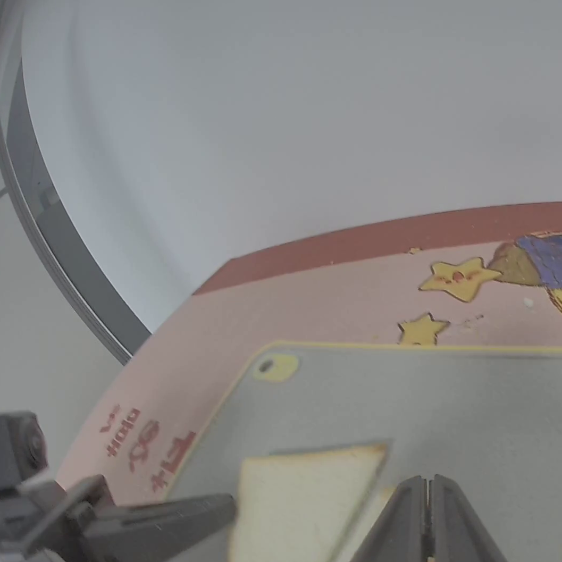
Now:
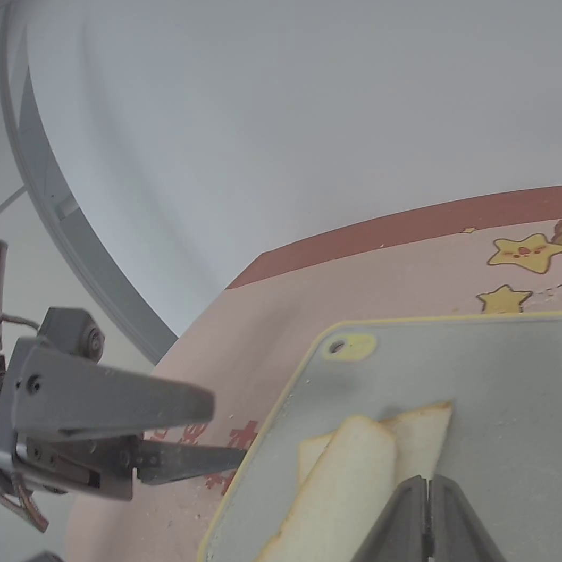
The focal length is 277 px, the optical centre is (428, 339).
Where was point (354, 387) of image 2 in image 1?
[273, 410]
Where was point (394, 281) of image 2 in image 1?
[332, 301]
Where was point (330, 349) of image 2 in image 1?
[261, 368]
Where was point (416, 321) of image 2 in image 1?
[337, 348]
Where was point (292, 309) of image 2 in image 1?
[242, 323]
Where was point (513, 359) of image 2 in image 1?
[411, 395]
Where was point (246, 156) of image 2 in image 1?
[215, 162]
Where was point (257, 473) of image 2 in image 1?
[190, 481]
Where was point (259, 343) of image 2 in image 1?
[209, 356]
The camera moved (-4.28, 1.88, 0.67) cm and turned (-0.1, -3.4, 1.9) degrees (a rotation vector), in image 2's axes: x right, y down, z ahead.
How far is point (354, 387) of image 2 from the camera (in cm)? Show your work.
Match in image 1: (273, 410)
Lens distortion: too large to triangulate
Depth by eye ~ 15.7 cm
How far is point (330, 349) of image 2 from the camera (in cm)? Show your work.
Match in image 1: (261, 368)
Lens distortion: too large to triangulate
Depth by eye ~ 18.9 cm
